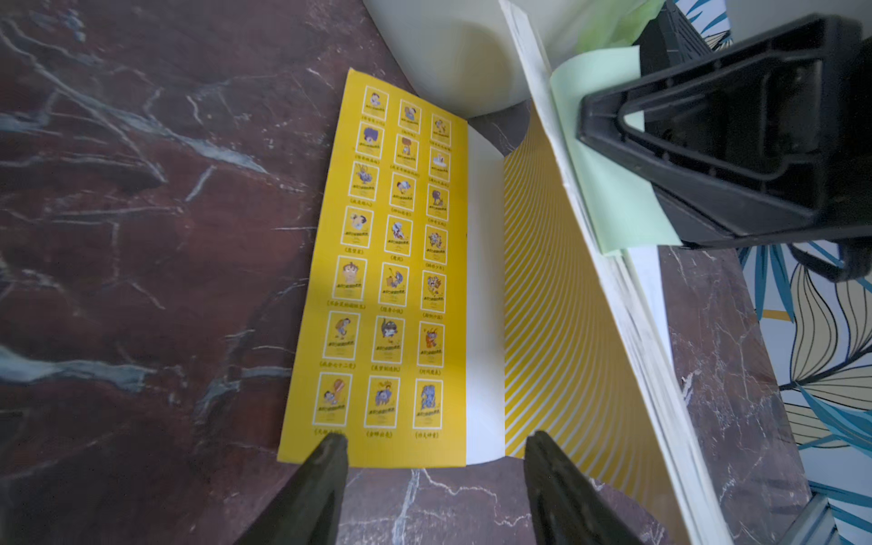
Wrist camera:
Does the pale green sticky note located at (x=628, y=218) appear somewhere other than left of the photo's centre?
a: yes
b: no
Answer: a
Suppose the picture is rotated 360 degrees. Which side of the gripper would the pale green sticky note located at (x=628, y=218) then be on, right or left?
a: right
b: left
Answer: a
